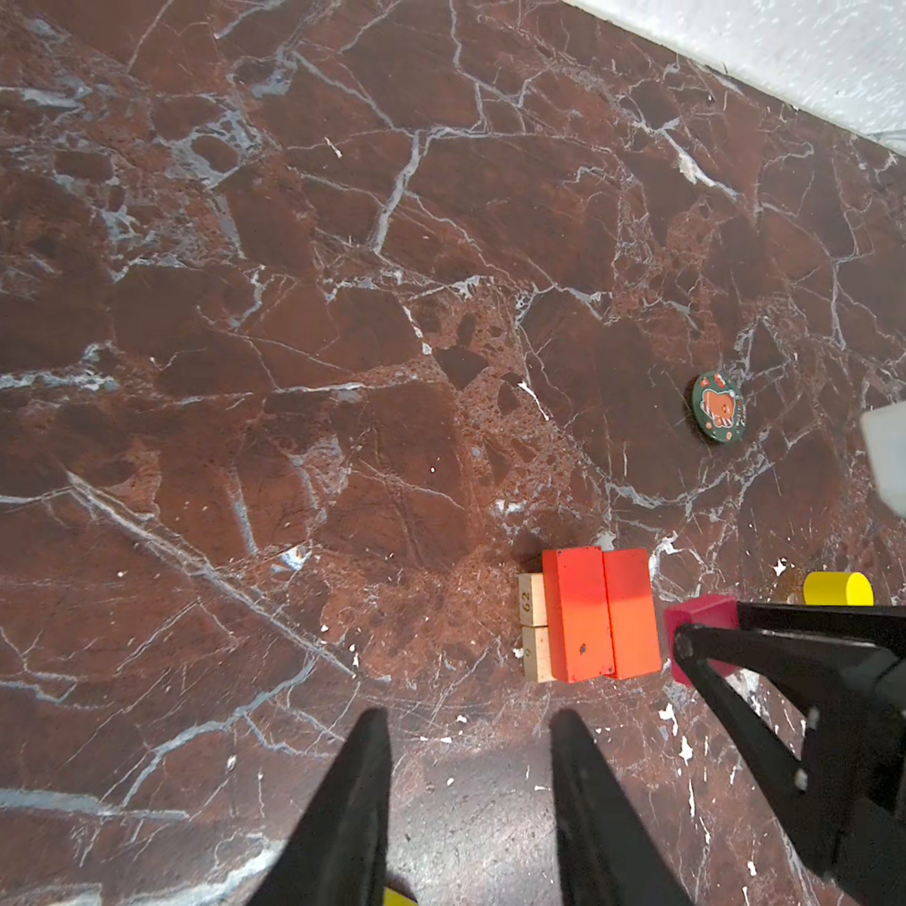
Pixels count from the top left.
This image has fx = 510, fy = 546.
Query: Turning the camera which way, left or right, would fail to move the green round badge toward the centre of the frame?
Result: left
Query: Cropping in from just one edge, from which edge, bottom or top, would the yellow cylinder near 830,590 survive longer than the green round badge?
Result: top
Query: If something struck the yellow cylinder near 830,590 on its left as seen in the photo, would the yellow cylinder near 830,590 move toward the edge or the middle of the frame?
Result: the edge
